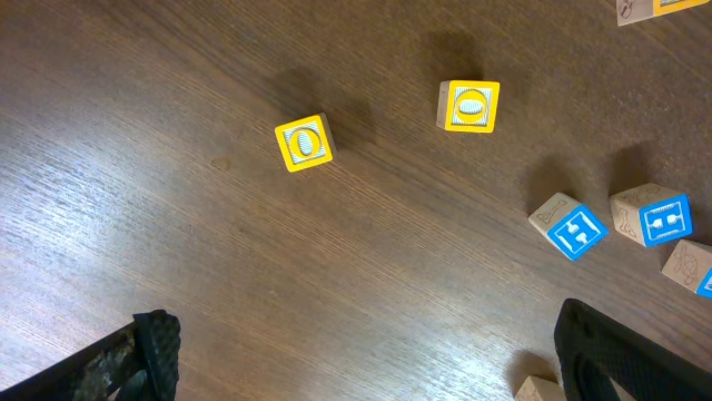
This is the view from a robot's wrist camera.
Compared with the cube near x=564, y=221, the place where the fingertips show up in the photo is lower.
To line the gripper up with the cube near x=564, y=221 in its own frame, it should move 139 mm to the right and 45 mm down.
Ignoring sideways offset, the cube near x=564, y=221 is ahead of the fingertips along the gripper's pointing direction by 138 mm.
